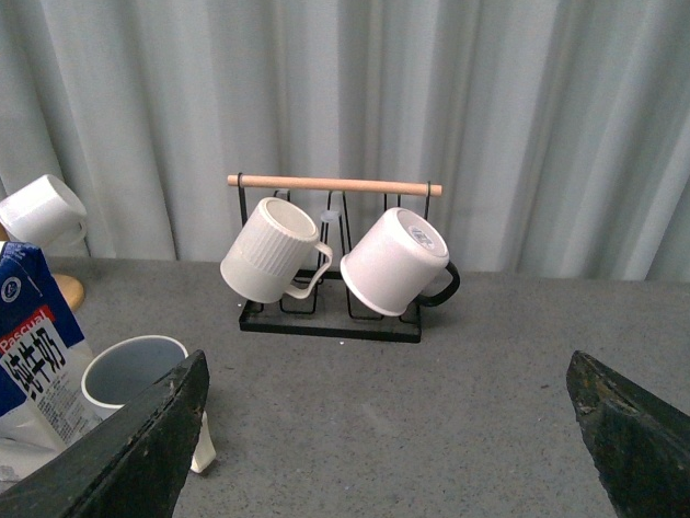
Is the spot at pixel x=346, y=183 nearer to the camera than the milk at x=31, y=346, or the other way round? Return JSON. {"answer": "milk at x=31, y=346"}
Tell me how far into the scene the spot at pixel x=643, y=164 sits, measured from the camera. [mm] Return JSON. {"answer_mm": 618}
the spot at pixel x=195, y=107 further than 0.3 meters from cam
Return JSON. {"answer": true}
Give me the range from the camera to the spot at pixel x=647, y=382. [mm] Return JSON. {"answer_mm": 484}
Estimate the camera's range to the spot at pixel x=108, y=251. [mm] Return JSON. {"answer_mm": 705}
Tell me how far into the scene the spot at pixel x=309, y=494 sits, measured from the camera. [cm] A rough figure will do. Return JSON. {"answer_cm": 36}
